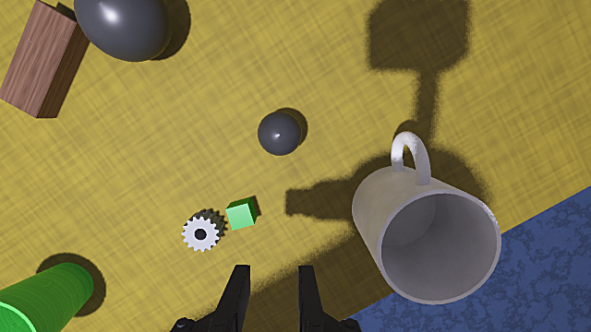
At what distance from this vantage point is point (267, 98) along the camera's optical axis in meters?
0.267

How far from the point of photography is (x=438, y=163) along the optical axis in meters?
0.277

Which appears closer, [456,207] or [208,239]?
[456,207]

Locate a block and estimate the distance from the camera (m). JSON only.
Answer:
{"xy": [44, 62], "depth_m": 0.241}

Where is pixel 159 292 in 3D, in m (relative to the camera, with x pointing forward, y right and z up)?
(0.303, -0.146, -0.136)

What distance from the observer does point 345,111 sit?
0.269m

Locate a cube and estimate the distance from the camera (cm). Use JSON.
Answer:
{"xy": [241, 213], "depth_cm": 26.4}

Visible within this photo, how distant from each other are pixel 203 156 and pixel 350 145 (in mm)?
143

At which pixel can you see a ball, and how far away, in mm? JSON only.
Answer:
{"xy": [279, 133], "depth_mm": 233}

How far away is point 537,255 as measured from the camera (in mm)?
950

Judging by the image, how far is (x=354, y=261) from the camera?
29.5 cm

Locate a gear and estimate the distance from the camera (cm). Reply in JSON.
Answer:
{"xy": [199, 235], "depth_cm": 27.8}

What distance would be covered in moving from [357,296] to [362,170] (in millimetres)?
137

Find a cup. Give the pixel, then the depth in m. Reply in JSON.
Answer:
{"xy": [45, 300], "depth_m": 0.243}

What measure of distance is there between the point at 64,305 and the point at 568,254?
4.367 feet

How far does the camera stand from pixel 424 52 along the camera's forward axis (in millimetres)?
259

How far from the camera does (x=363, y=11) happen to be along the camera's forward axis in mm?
254

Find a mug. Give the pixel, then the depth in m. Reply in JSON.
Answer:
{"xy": [427, 231], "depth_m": 0.284}

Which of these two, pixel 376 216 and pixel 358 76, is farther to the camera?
pixel 358 76

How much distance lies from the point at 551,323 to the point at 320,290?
1.190 metres

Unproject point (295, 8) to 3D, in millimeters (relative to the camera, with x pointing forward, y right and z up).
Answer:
(253, 0, 141)

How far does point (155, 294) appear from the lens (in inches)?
11.94

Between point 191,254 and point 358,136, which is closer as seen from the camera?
point 358,136
